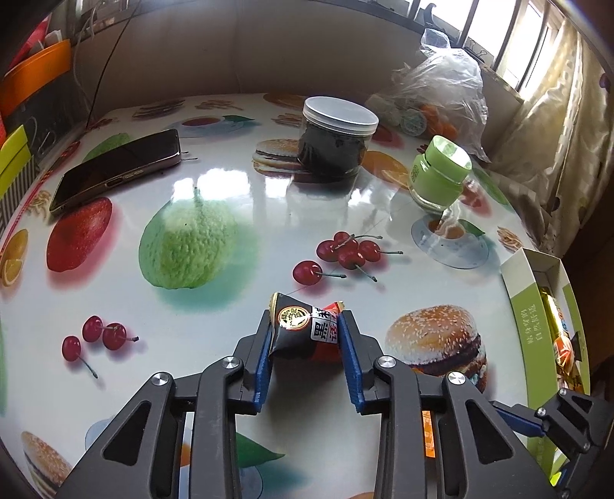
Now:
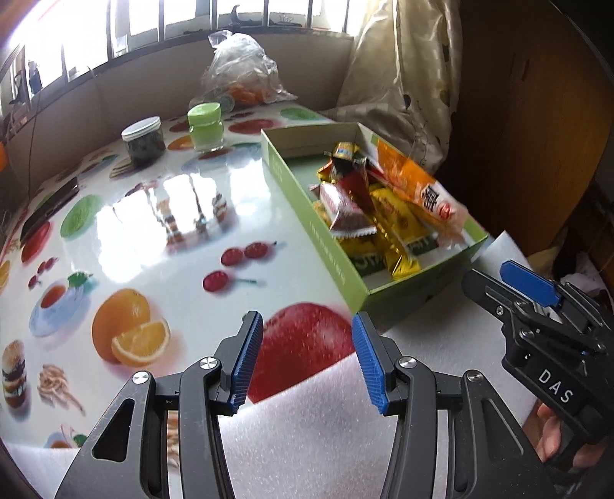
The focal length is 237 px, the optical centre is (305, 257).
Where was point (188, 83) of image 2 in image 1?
[363, 66]
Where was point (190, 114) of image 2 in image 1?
[442, 151]
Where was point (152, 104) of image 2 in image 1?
[307, 66]
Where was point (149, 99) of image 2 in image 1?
[306, 60]
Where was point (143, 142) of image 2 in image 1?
[345, 143]
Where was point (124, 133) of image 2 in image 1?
[313, 106]
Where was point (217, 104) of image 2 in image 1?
[466, 154]
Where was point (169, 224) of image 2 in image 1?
hidden
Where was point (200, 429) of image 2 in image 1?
on the gripper
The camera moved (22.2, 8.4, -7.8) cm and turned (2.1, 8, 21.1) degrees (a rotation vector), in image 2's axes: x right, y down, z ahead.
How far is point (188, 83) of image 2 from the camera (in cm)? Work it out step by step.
Match in image 1: (363, 66)
Lens distortion: too large to triangulate
Depth ≈ 42.2 cm
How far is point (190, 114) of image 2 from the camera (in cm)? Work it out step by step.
Match in image 1: (442, 151)
Lens distortion: too large to triangulate
Depth ≈ 26.5 cm
